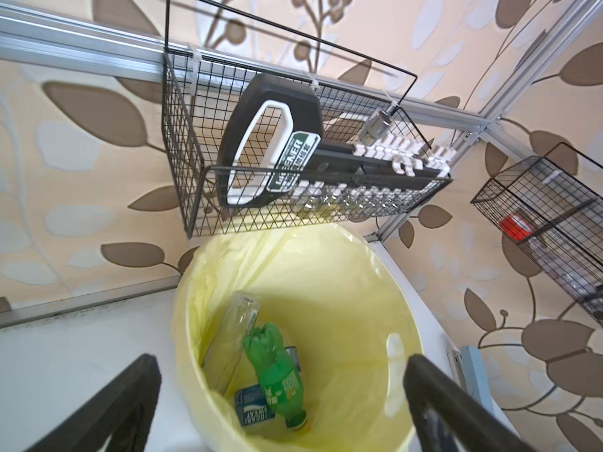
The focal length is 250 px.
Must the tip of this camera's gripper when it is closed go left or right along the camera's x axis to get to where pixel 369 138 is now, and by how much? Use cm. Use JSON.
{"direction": "right", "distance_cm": 7.4}

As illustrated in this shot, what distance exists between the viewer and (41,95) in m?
0.227

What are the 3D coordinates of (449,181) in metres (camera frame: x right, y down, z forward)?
(0.207, -0.058, 0.374)

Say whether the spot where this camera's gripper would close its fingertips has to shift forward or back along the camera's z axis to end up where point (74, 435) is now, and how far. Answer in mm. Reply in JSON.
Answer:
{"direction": "back", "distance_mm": 38}

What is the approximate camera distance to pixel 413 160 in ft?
1.010

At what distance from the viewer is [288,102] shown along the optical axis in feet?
0.608

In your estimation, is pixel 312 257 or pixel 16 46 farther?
pixel 312 257

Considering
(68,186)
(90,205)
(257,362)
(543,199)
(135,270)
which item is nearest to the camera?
(68,186)

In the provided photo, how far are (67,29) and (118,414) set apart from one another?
277 mm

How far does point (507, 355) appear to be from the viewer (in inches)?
27.23

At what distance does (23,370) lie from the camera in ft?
1.138

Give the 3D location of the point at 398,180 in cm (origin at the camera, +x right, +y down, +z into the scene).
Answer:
(12.3, -5.4, 33.5)

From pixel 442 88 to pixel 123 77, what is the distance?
0.543 meters

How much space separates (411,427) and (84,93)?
1.417ft

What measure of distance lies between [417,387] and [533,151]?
730mm

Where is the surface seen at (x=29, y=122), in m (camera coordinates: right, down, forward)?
(-0.280, -0.099, 0.238)

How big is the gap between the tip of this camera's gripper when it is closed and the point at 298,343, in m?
0.427

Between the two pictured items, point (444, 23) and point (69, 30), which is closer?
point (69, 30)

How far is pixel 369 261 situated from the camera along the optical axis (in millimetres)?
356

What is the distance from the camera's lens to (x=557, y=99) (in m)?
0.569

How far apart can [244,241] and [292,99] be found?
0.201m

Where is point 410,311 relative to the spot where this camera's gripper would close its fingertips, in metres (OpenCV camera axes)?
(0.137, 0.045, 0.218)

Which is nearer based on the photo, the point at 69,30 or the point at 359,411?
the point at 69,30

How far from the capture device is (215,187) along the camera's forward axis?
23.0cm

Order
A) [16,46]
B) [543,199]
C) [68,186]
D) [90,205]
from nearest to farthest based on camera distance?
[16,46]
[68,186]
[90,205]
[543,199]

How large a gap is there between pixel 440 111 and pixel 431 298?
546 mm

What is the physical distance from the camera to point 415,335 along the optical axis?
0.298 meters
